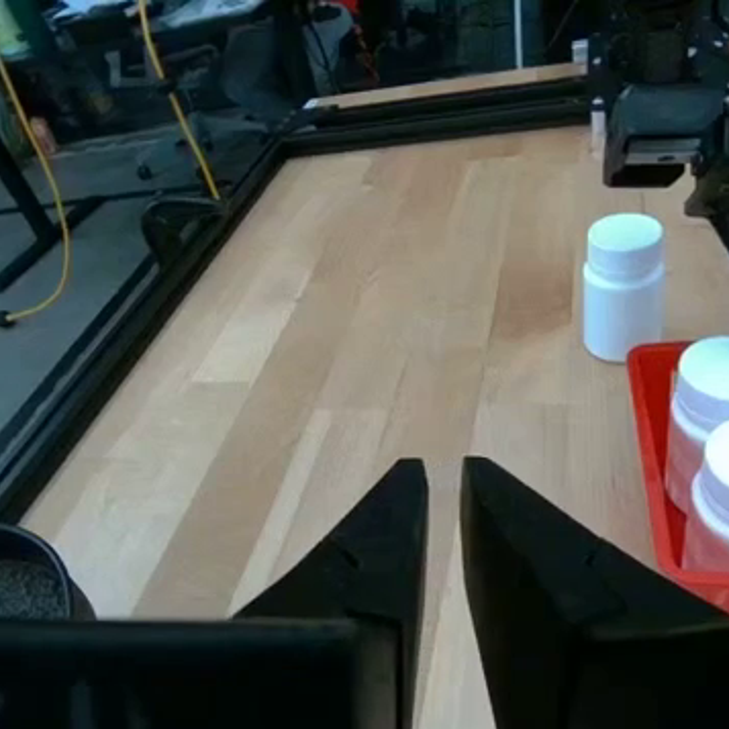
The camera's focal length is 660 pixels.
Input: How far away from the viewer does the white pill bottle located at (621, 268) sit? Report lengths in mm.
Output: approximately 312 mm
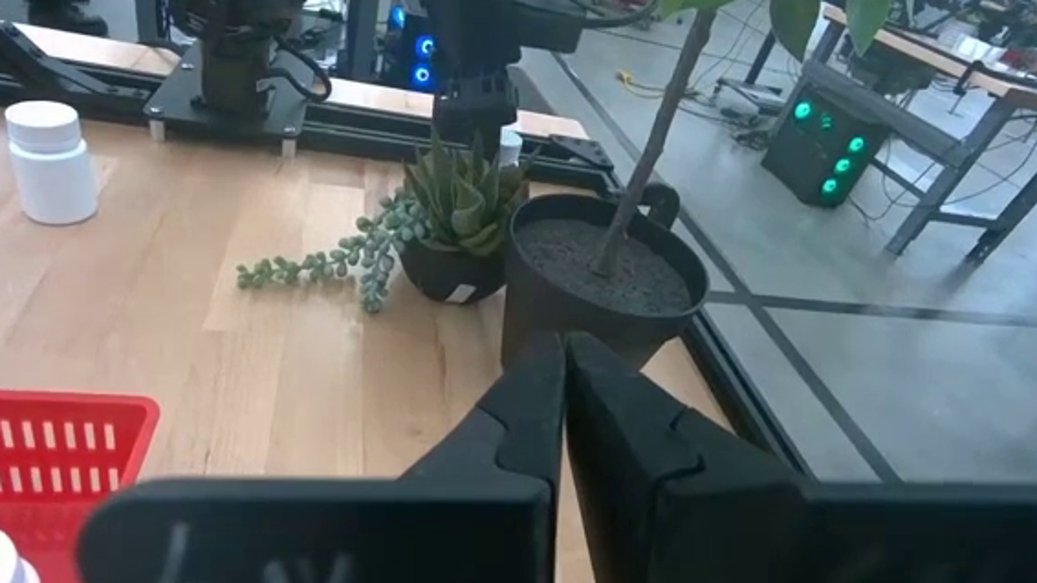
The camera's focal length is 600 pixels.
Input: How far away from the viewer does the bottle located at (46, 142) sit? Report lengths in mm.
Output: approximately 362 mm
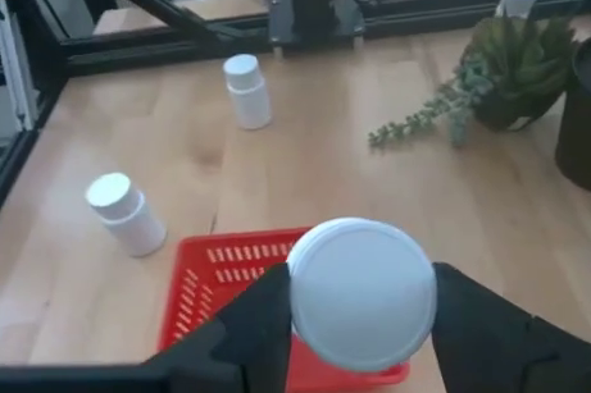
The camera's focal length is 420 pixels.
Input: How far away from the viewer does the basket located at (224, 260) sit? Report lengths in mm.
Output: approximately 321 mm
